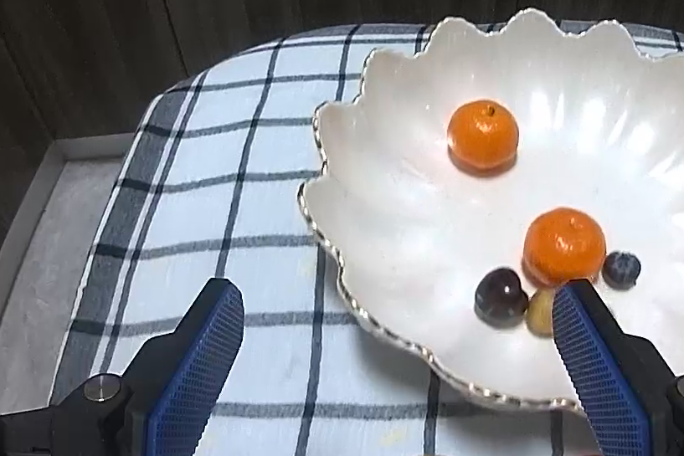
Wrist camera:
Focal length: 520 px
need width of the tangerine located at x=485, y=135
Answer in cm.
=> 4.4 centimeters
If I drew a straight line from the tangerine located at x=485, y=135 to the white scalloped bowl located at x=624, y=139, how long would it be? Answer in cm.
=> 10.9 centimeters
